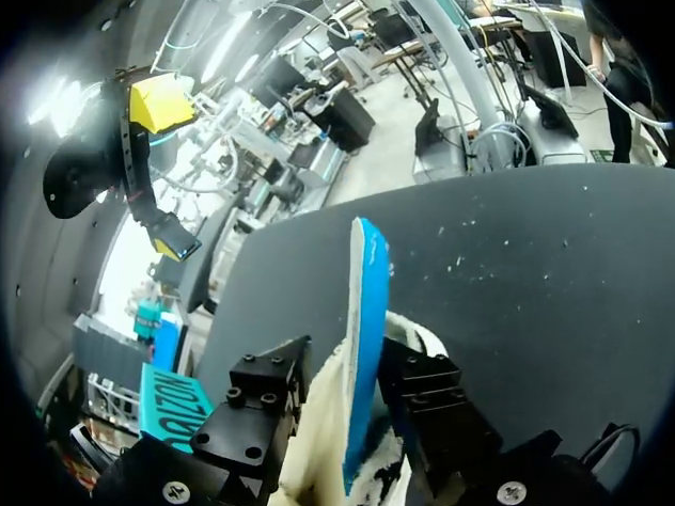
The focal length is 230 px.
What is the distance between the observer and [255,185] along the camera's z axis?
2.99 meters

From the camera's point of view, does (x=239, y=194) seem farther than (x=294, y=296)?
Yes

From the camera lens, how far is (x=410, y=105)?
6.181ft

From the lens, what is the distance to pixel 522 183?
0.15 meters

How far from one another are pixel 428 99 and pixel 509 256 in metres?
1.36

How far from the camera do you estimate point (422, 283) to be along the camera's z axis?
0.18m

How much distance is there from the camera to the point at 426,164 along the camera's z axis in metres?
0.85

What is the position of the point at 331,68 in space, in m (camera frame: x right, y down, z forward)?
(-0.167, -3.654, 3.360)

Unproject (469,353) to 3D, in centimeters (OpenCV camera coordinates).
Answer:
(9.2, 7.0, 12.7)

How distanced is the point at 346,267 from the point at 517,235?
0.593ft

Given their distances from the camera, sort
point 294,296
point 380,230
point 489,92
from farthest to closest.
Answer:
1. point 489,92
2. point 294,296
3. point 380,230

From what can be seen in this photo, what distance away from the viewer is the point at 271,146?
190.8 cm

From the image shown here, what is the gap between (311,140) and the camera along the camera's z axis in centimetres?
202.7

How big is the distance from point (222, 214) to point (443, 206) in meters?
1.28

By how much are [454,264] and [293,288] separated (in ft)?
0.71

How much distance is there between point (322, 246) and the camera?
1.019 ft

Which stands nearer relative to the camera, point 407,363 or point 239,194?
point 407,363

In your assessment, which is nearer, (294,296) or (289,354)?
(289,354)

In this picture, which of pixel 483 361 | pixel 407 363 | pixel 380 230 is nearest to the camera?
pixel 407 363

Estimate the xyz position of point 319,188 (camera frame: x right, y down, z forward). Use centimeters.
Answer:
(-16.0, -58.1, 197.0)

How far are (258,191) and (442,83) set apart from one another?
8.968 ft

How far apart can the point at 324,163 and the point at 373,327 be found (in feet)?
6.46

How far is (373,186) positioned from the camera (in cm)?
159.3
